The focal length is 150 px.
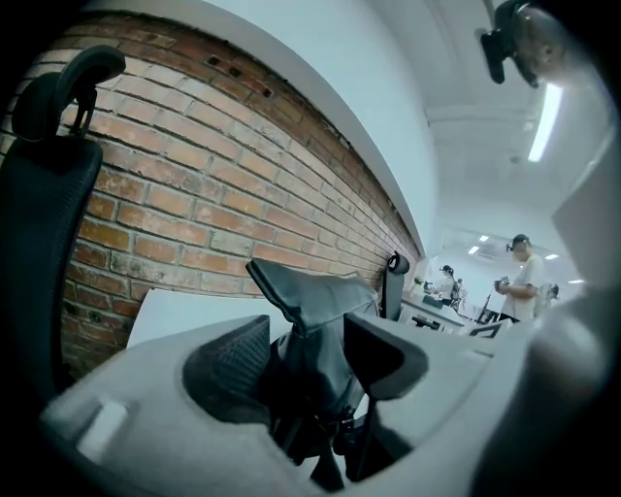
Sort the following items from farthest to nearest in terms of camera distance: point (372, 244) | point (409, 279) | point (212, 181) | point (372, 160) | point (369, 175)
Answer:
point (409, 279), point (372, 244), point (369, 175), point (372, 160), point (212, 181)

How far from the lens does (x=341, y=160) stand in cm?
56.5

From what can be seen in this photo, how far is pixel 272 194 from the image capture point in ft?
1.372

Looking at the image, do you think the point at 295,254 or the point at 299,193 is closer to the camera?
the point at 299,193

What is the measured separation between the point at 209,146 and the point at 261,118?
17.3cm

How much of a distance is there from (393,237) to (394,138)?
79.8 cm

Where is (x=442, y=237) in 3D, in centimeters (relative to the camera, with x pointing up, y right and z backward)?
(16.2, 230.1, -201.8)

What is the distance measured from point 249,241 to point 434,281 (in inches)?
163.96

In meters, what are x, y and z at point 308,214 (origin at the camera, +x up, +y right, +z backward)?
(0.119, -0.007, -0.521)

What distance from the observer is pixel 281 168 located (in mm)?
417

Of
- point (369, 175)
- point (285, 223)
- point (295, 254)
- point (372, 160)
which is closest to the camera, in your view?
point (285, 223)

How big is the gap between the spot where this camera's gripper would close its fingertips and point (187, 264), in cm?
37.5

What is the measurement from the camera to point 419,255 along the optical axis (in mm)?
2260

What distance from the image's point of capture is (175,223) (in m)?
0.272

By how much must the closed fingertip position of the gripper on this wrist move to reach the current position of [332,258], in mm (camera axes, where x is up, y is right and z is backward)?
(-2, 95, -555)

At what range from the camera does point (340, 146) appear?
0.542 meters

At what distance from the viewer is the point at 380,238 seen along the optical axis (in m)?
0.963

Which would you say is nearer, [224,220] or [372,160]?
[224,220]

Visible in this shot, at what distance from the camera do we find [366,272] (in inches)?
36.62

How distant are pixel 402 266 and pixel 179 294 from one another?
1289 millimetres

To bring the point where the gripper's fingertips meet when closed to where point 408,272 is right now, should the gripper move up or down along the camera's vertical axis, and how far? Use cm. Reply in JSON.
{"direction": "down", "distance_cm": 33.3}

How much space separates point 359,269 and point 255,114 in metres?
0.875

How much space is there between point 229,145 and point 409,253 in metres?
2.105

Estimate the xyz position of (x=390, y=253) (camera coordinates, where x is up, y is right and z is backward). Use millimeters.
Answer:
(-62, 695, -1168)

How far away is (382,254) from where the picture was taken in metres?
1.052

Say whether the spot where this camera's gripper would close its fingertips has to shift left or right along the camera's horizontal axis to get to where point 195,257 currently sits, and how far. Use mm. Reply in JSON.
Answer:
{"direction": "left", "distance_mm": 300}

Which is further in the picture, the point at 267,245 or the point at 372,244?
the point at 372,244
